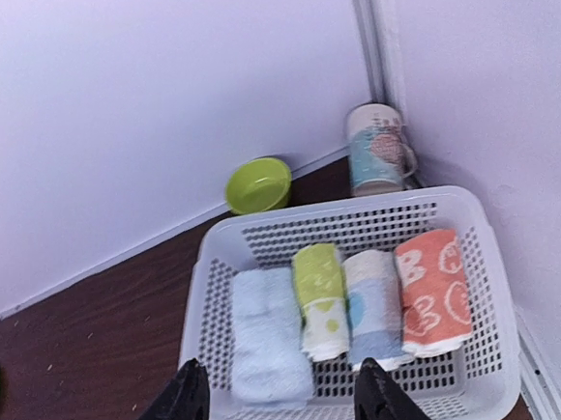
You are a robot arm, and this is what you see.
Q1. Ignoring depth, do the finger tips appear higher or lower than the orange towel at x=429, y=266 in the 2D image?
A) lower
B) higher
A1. A) lower

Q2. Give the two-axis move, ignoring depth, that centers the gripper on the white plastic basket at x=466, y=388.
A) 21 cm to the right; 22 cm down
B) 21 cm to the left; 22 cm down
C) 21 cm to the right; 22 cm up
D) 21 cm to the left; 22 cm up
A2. A) 21 cm to the right; 22 cm down

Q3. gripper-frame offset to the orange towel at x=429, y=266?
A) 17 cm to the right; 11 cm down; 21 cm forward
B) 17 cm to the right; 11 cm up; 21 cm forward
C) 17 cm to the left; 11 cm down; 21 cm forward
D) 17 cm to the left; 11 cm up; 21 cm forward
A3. A) 17 cm to the right; 11 cm down; 21 cm forward

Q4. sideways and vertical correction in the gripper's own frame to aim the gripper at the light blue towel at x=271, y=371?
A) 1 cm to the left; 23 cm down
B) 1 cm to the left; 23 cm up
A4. A) 1 cm to the left; 23 cm down

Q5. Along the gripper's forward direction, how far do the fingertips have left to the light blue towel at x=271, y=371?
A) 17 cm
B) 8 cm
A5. A) 17 cm

